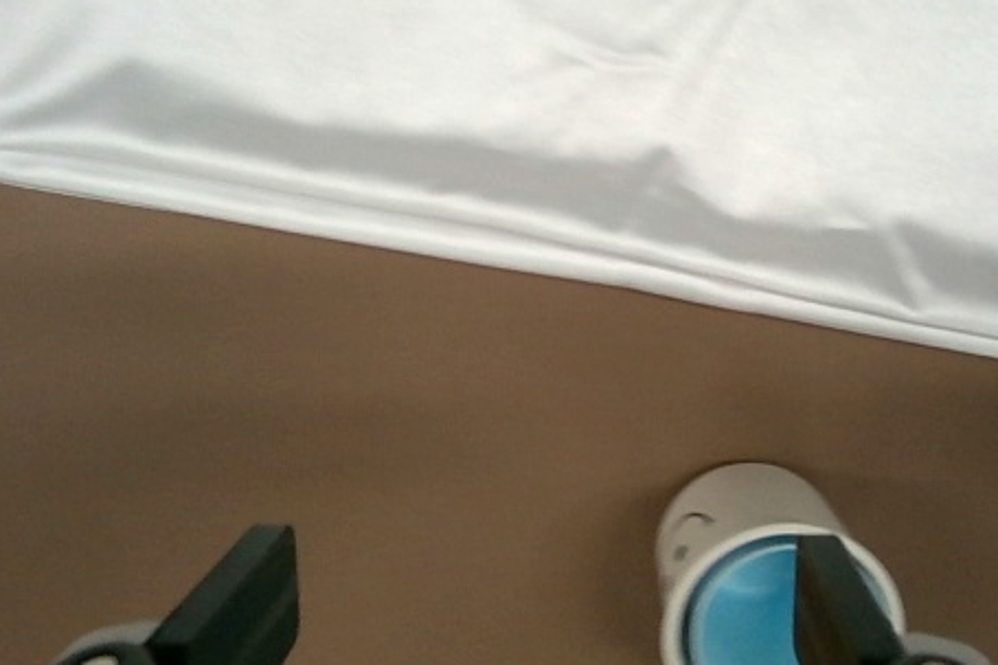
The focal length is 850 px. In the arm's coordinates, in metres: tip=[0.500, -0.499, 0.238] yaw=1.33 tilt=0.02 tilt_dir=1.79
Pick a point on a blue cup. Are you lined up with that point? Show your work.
Blue cup: at (755, 639)
Where the gripper would land: (572, 341)
Gap right in the image ≈ 0.073 m
Gap up in the image ≈ -0.107 m
Image right, in the arm's axes = (cos(yaw), sin(yaw)) = (cos(1.33), sin(1.33)) = (0.238, 0.971)
Image up, in the arm's axes = (-sin(yaw), cos(yaw)) = (-0.971, 0.238)
Move = gap right × image right + gap up × image up = 0.073 × (0.238, 0.971) + (-0.107) × (-0.971, 0.238) = (0.121, 0.045) m
Goal = tip + move = (0.500, -0.499) + (0.121, 0.045) = (0.621, -0.454) m
Distance to move = √(0.121² + 0.045²) = 0.129 m
Lined up (within 0.02 m)? 0.129 ≥ 0.02, so no
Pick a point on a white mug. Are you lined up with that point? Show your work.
White mug: at (738, 510)
Where the gripper would land: (572, 341)
Gap right in the image ≈ 0.069 m
Gap up in the image ≈ -0.063 m
Image right, in the arm's axes = (cos(yaw), sin(yaw)) = (cos(1.33), sin(1.33)) = (0.238, 0.971)
Image up, in the arm's axes = (-sin(yaw), cos(yaw)) = (-0.971, 0.238)
Move = gap right × image right + gap up × image up = 0.069 × (0.238, 0.971) + (-0.063) × (-0.971, 0.238) = (0.078, 0.052) m
Goal = tip + move = (0.500, -0.499) + (0.078, 0.052) = (0.578, -0.447) m
Distance to move = √(0.078² + 0.052²) = 0.094 m
Lined up (within 0.02 m)? 0.094 ≥ 0.02, so no
